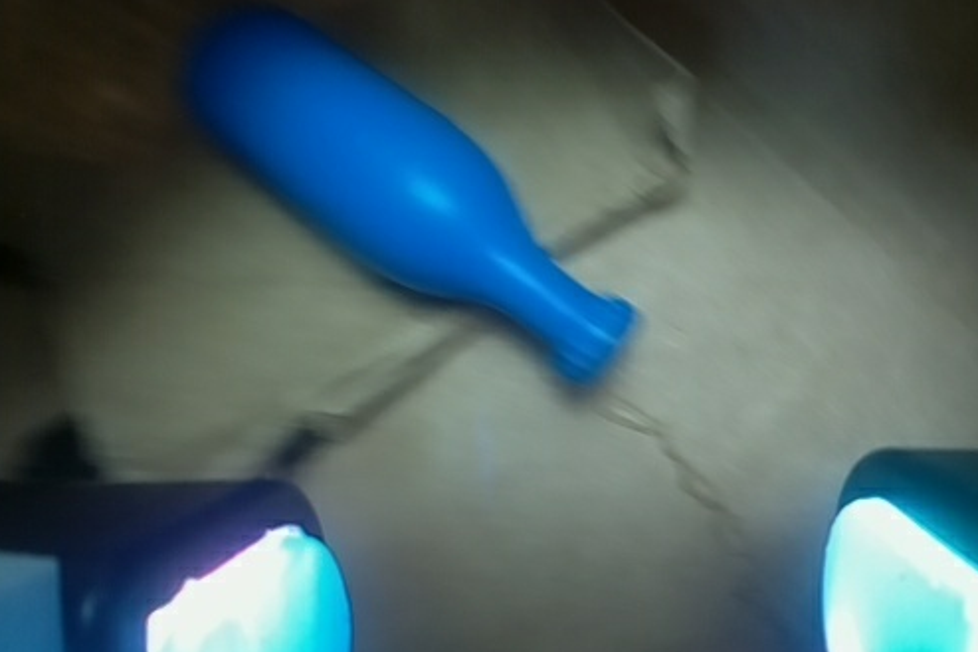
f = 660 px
Would the blue bottle make it through a 2.2cm-wide passage? (Y/N) N
